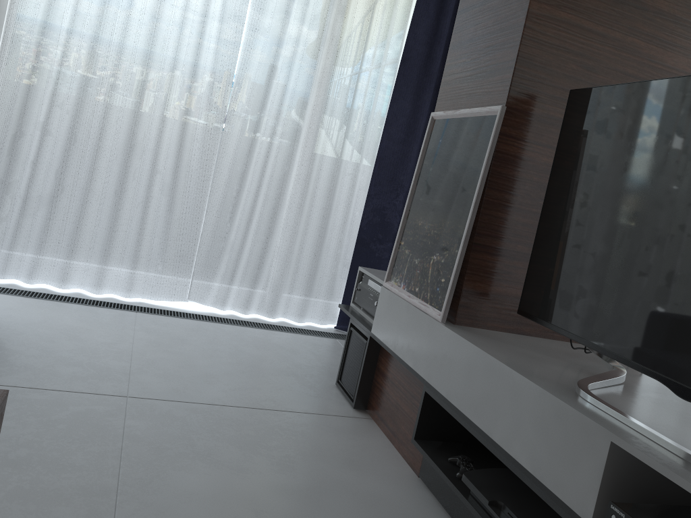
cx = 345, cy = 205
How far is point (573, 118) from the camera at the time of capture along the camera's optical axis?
5.80ft

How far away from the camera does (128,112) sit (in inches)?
122

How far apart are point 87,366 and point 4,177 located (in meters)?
1.26

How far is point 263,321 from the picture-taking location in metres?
3.37

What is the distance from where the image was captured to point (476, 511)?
1.50 metres

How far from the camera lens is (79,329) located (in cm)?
256

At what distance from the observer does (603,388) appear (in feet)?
4.89

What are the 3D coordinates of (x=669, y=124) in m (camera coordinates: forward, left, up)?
(1.43, -0.78, 0.20)

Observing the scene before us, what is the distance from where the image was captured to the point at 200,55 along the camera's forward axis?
313cm

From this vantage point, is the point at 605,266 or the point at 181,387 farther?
the point at 181,387

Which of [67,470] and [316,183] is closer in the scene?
[67,470]

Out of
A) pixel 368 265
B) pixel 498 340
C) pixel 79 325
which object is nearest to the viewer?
pixel 498 340

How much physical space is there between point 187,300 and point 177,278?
13 centimetres

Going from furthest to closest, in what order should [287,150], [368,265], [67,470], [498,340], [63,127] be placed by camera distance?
[368,265]
[287,150]
[63,127]
[498,340]
[67,470]

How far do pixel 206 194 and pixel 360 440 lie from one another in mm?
1681

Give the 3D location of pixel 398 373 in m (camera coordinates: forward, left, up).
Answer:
(2.17, -0.19, -0.61)

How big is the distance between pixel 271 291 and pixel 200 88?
120 centimetres

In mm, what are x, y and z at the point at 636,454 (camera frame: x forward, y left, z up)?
(1096, -535, -458)

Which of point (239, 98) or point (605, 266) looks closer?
point (605, 266)

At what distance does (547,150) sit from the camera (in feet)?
6.30

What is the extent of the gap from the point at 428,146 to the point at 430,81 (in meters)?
1.36

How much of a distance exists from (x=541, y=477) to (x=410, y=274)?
93cm

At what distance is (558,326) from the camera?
5.43ft
